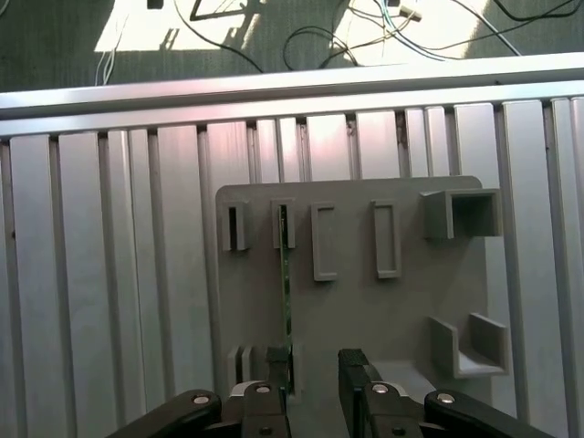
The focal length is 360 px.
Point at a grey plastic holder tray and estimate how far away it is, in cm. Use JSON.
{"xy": [388, 277], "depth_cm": 27.8}
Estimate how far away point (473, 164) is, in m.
0.287
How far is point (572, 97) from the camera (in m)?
0.289
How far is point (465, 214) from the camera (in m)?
0.275
